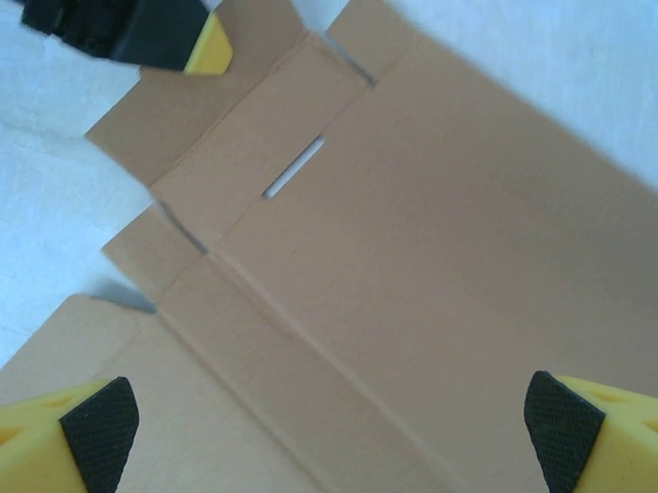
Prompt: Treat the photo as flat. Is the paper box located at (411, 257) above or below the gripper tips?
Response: above

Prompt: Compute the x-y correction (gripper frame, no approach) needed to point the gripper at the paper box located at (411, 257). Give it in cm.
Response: 5.3 centimetres to the right, then 4.5 centimetres down

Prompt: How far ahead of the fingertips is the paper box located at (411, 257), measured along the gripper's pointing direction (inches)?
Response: 6.2 inches

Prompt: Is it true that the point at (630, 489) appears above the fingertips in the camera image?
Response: no

